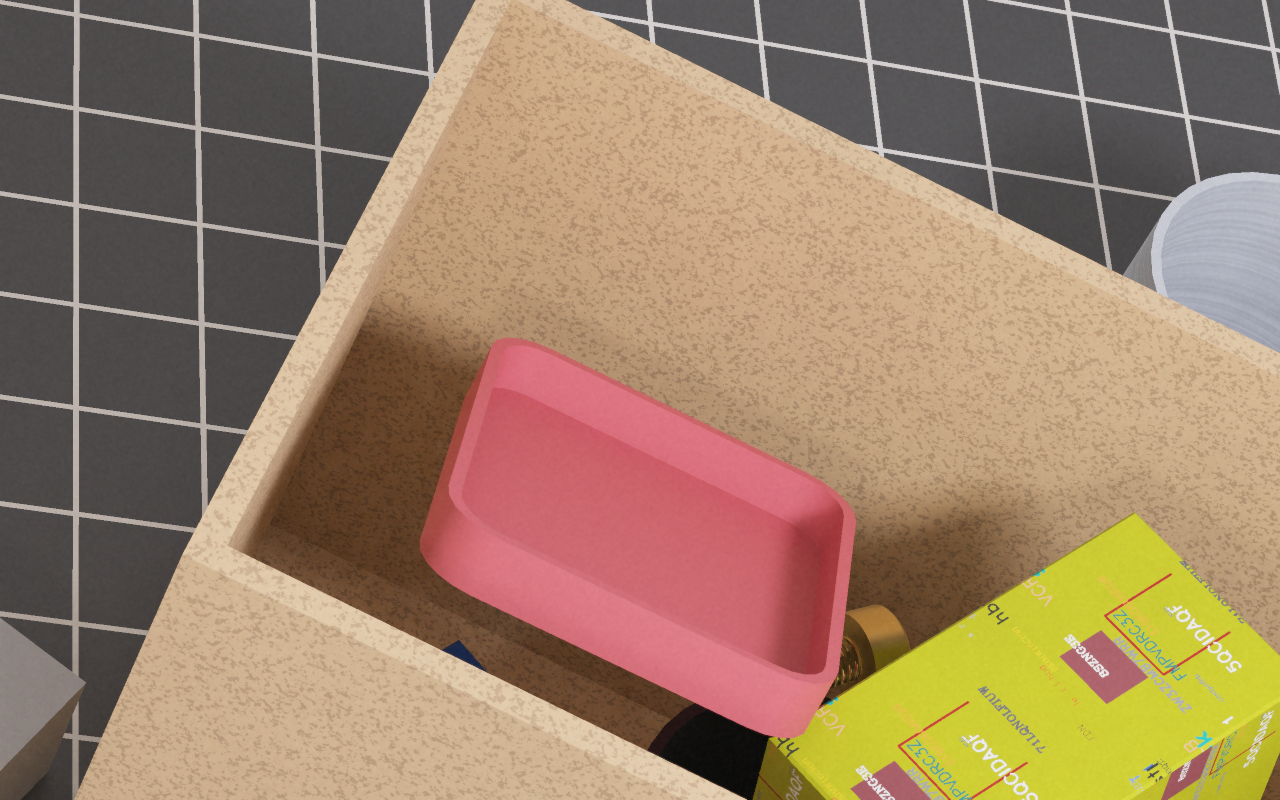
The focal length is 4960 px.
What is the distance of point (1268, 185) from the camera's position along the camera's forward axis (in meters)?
1.399

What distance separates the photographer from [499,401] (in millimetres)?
1190

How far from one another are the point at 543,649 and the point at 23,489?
14.5 centimetres

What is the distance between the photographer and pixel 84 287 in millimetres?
1361

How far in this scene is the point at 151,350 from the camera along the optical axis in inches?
53.36

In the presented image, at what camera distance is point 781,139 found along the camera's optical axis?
3.846 feet

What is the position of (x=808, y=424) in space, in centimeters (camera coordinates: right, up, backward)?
(4.2, -0.6, -123.7)

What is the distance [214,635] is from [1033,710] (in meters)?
0.198

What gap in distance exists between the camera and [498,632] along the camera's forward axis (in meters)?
1.331

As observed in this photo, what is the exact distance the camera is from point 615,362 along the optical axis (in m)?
1.243

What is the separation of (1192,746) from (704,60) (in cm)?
41.6

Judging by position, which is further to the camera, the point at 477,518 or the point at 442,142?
the point at 442,142

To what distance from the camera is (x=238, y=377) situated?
1.360 m

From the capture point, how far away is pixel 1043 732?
1129mm

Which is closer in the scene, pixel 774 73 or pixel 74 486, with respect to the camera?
pixel 74 486

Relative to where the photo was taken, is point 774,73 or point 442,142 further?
point 774,73

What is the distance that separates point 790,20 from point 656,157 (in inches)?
13.08

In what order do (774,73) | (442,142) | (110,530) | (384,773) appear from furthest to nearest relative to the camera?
(774,73)
(110,530)
(442,142)
(384,773)

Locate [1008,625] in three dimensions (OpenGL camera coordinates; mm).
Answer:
(85, -52, -1147)

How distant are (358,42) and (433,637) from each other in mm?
212

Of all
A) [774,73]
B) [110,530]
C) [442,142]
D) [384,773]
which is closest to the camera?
[384,773]

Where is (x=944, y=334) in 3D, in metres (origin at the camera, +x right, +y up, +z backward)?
(0.074, 0.016, -1.200)

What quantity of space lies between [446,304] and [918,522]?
0.131 m
